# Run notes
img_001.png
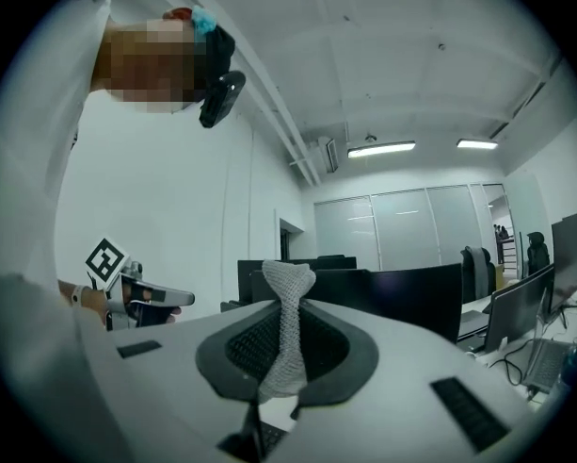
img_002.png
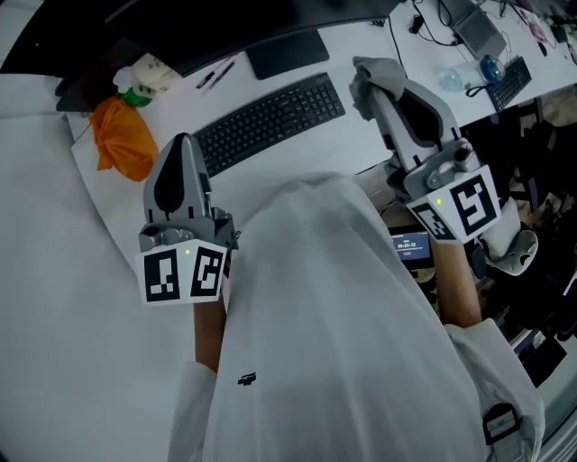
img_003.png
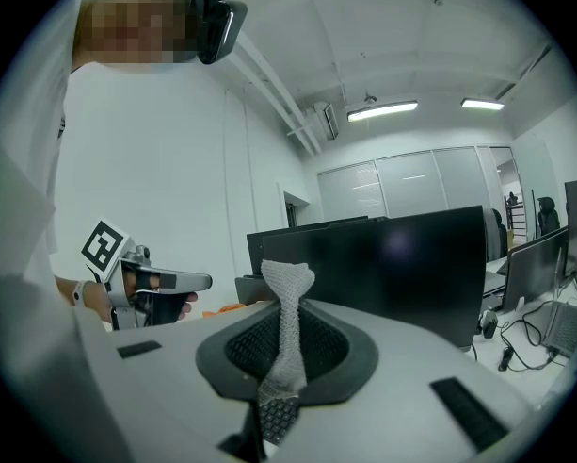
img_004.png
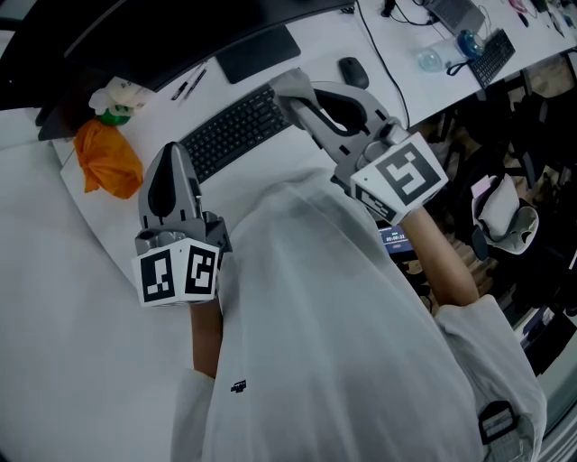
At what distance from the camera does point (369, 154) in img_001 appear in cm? 202
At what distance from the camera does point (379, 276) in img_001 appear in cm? 26
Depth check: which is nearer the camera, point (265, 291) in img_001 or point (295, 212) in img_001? point (265, 291) in img_001
